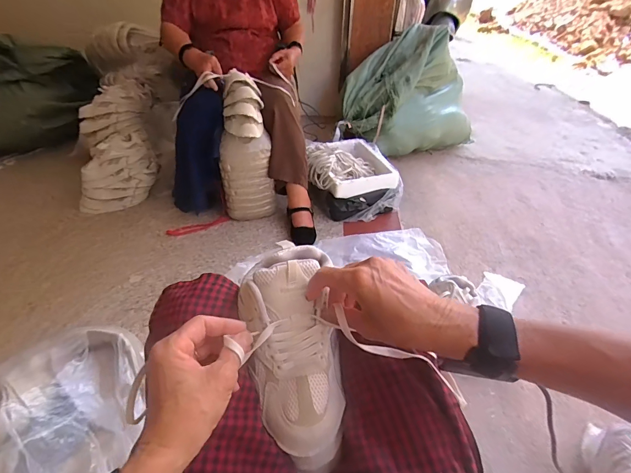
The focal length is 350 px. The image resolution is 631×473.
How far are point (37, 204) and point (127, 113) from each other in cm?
48.1

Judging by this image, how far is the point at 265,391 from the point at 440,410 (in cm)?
18.1

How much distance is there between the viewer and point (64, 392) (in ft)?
2.184

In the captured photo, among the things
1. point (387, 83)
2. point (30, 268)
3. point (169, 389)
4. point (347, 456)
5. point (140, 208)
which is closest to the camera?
point (169, 389)

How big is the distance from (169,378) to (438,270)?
3.121 feet

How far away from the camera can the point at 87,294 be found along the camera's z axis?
39.65 inches

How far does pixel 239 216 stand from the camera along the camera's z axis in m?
1.261

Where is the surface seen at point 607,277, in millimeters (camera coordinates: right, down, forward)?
(1036, 146, 1249)

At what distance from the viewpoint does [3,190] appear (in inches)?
54.54

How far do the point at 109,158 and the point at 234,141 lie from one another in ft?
1.554

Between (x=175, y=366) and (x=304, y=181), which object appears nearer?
(x=175, y=366)

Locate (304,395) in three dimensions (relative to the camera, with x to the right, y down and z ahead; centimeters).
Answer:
(-1.1, 16.3, 36.0)

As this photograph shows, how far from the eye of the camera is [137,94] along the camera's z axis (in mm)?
1340

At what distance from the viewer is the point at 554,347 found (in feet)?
0.882

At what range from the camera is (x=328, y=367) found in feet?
1.253

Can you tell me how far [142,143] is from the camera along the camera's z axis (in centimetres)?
128.5

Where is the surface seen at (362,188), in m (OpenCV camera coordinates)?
(0.162, -0.167, 1.222)

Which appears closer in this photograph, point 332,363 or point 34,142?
point 332,363

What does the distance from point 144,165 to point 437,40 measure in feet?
4.264

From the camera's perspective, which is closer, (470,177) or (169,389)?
(169,389)

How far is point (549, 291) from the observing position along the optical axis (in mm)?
1157

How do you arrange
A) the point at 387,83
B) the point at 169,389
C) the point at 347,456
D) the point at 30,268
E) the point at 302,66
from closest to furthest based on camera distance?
the point at 169,389 < the point at 347,456 < the point at 30,268 < the point at 387,83 < the point at 302,66

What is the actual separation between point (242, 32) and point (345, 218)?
2.341 ft
